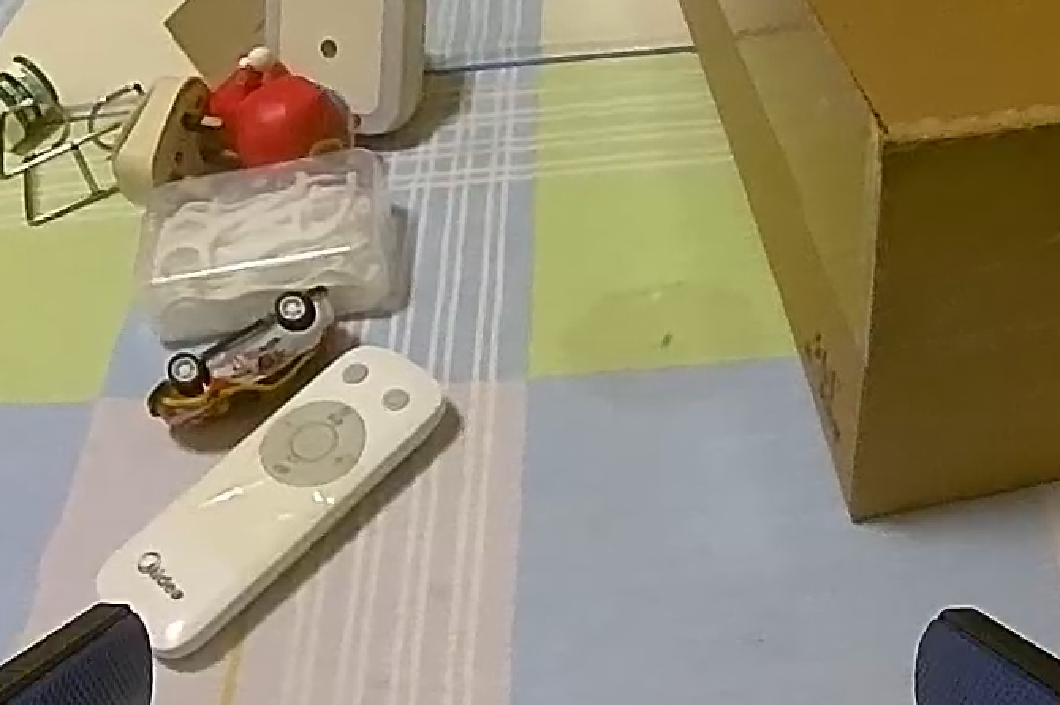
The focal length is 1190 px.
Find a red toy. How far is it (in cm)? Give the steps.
Position in the image: (277, 113)
Endpoints: (236, 160), (314, 82)
Apparent size = √((314 - 236)² + (160 - 82)²) = 110 px
Actual size ≈ 4.1 cm
Depth = focal length × actual size / apparent size = 1190 × 4.1 / 110 = 44.4 cm
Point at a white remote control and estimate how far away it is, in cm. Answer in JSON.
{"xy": [285, 492], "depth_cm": 32.3}
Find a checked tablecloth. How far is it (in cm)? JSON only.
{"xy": [696, 508], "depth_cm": 32.0}
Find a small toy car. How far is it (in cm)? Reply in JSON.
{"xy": [246, 350], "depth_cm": 34.9}
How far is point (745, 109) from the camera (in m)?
0.36
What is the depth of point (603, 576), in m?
0.31
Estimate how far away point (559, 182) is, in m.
0.43
